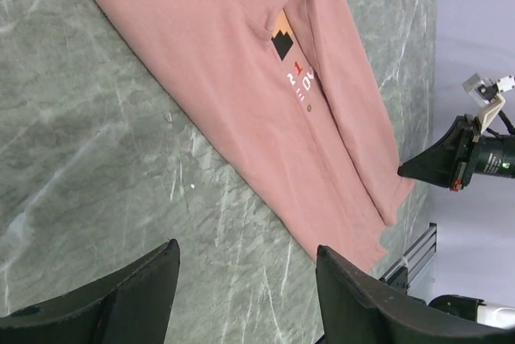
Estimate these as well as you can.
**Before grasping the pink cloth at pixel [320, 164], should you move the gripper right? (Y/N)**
Y.

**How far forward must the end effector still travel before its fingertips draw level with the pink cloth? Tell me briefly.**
21.9 centimetres ahead.

